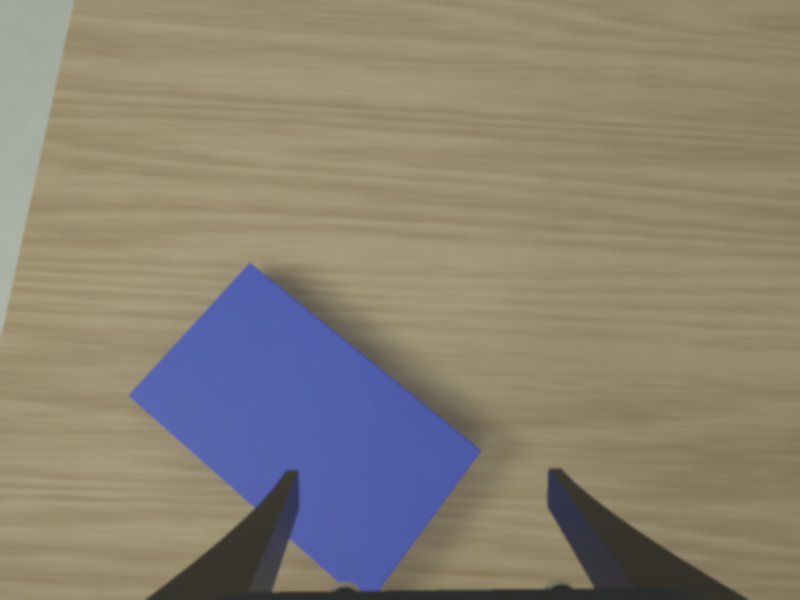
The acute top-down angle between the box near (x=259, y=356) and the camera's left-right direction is 39 deg.
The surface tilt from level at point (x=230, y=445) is 0 deg.
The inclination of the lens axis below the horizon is 77 deg.
